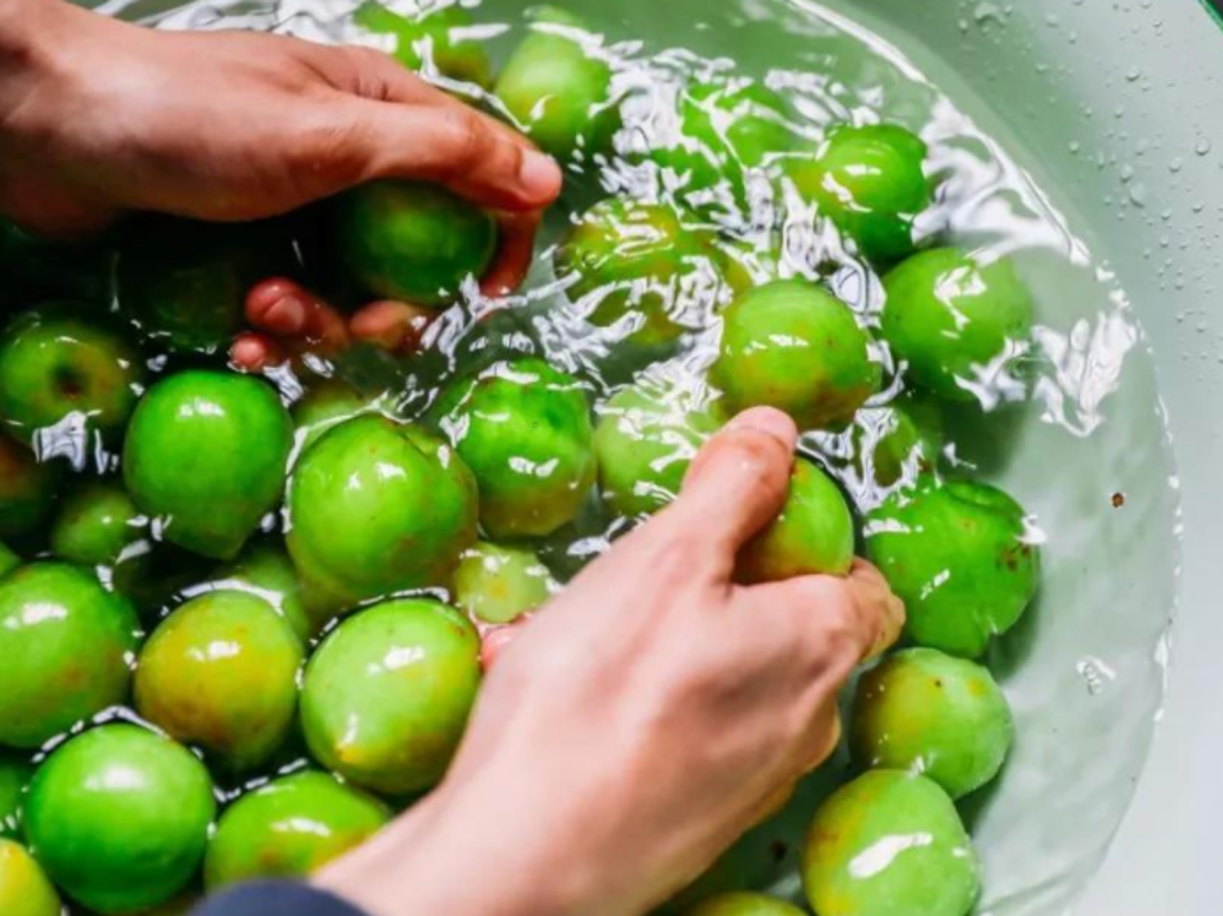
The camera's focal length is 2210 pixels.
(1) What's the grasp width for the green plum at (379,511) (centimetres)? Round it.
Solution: 4 centimetres
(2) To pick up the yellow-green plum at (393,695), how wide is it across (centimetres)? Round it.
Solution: 4 centimetres
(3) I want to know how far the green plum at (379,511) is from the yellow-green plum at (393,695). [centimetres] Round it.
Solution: 4 centimetres
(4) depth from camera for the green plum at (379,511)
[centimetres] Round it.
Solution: 48 centimetres
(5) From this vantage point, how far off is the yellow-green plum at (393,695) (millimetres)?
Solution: 473 millimetres
